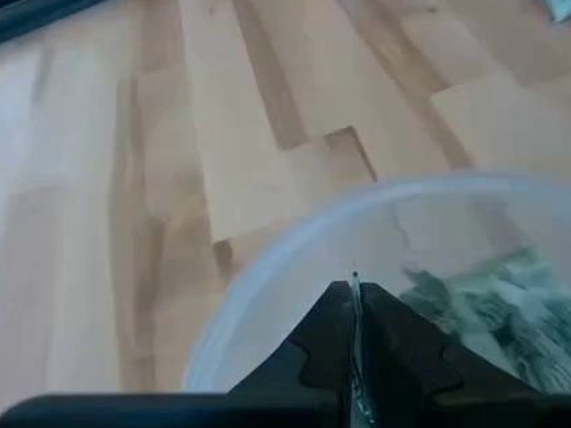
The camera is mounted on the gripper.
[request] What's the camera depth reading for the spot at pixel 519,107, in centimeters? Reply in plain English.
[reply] I'd estimate 21.2 cm.
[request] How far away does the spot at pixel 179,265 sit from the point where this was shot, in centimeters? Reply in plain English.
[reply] The depth is 22.0 cm.
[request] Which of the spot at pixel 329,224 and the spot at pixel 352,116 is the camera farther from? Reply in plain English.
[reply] The farther one is the spot at pixel 352,116.
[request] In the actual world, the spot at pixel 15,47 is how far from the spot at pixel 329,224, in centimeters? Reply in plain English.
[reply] About 43.1 cm apart.
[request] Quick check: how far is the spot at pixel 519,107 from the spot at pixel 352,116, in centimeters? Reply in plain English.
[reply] Just about 8.5 cm.
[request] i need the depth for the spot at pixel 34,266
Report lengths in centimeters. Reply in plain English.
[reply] 25.0 cm from the camera.
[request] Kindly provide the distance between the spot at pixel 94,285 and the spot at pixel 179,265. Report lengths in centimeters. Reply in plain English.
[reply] I'd say 4.7 cm.
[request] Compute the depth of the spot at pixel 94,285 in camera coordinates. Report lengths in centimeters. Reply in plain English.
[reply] The spot at pixel 94,285 sits about 22.9 cm away.
